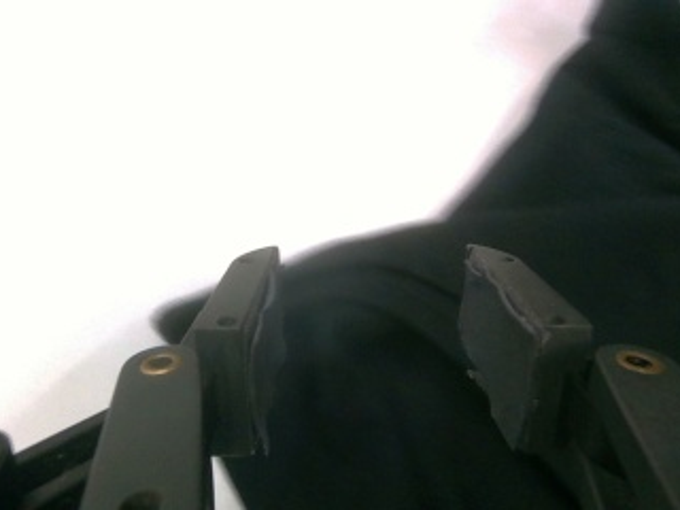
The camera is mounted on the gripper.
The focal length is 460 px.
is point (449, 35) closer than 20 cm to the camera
No
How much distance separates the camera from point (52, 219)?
16.8 cm
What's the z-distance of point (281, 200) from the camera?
18.5 cm
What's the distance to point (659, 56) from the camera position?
26.8 cm
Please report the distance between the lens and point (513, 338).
7.9 cm
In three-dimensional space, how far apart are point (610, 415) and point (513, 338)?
1.9 cm
